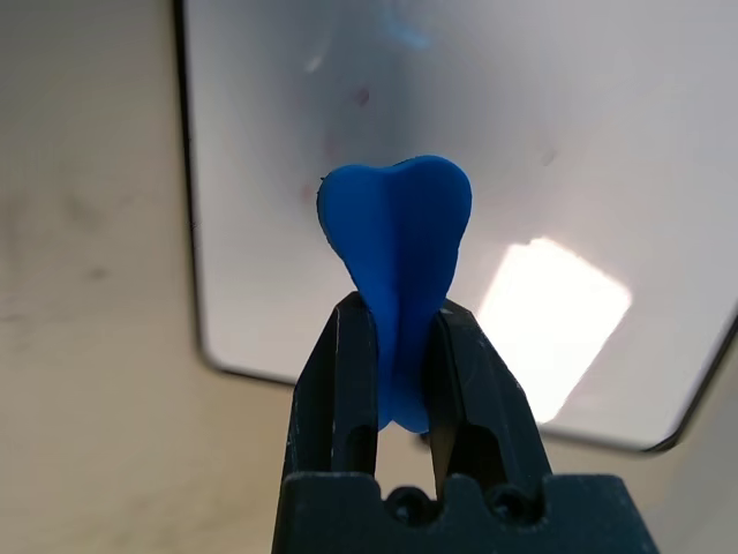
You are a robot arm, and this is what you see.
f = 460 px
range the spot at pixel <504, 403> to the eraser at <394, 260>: 3.9cm
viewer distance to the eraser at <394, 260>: 10.4cm
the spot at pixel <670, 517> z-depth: 21.0cm
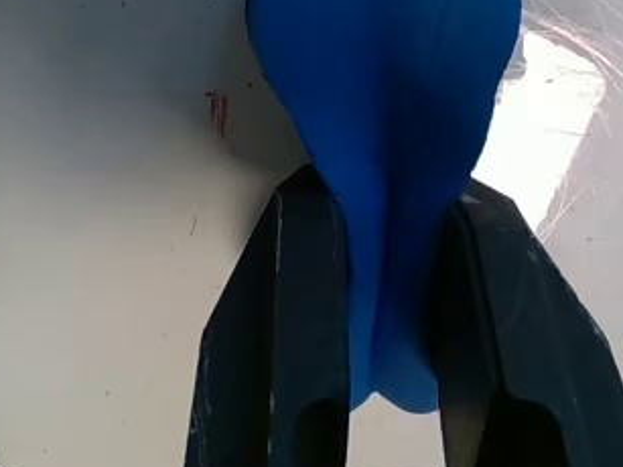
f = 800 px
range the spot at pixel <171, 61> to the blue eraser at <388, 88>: 3.6cm
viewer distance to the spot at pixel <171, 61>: 11.9cm
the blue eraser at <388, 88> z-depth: 10.2cm
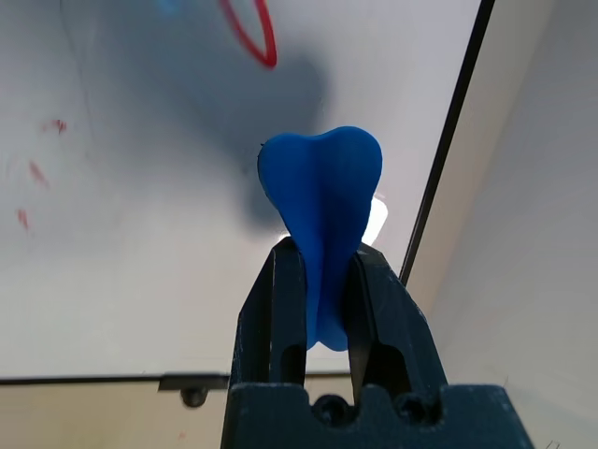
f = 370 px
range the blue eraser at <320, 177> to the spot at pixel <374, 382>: 5.4cm
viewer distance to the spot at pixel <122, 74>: 12.9cm
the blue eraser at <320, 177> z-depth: 10.2cm
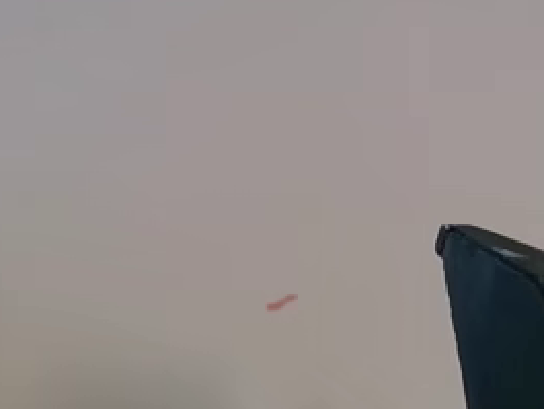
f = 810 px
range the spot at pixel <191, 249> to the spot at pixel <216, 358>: 3.7cm
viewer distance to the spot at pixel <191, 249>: 23.4cm
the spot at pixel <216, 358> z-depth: 21.1cm
